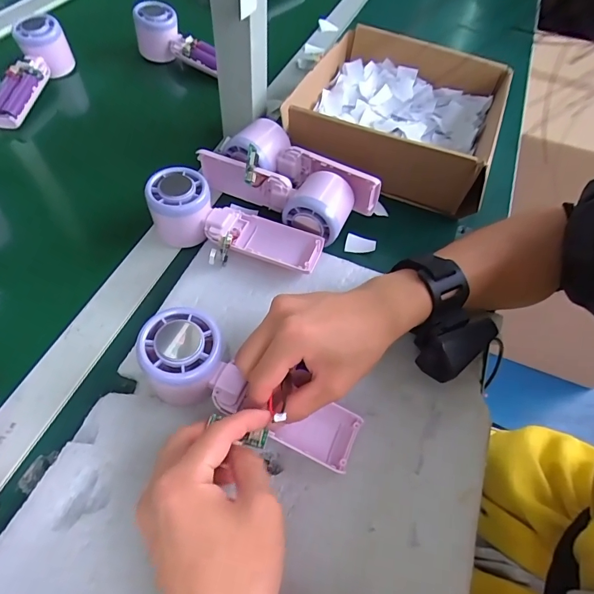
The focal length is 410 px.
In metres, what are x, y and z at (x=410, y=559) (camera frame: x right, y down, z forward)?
(0.073, 0.168, 0.262)

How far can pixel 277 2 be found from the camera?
76.6 centimetres

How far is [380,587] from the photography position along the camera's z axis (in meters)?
0.254

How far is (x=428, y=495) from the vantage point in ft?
0.924

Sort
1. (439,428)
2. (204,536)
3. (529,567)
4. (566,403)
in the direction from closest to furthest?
(204,536), (439,428), (529,567), (566,403)

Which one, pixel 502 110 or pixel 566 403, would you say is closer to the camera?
pixel 502 110

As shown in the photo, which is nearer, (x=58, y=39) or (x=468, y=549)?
(x=468, y=549)

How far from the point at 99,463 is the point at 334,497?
6.40 inches

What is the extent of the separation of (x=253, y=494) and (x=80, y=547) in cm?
12.8

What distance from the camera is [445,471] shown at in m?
0.295

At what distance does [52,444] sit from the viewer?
0.296 meters

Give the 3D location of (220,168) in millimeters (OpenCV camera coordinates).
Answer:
(-78, -131, 417)

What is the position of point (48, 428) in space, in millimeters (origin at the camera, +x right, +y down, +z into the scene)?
(-183, 97, 302)

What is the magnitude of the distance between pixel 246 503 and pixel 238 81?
0.387 meters

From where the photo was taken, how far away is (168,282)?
14.67 inches

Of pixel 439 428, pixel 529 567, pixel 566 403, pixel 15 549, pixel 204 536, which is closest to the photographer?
pixel 204 536

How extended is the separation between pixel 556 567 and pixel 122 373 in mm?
397

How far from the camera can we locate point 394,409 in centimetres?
31.8

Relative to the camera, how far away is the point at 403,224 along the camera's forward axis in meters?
0.438

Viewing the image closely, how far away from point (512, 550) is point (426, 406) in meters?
0.181

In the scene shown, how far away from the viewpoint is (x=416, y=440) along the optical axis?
0.307m

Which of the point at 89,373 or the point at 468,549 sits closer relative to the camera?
the point at 468,549

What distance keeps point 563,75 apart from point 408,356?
0.769 meters
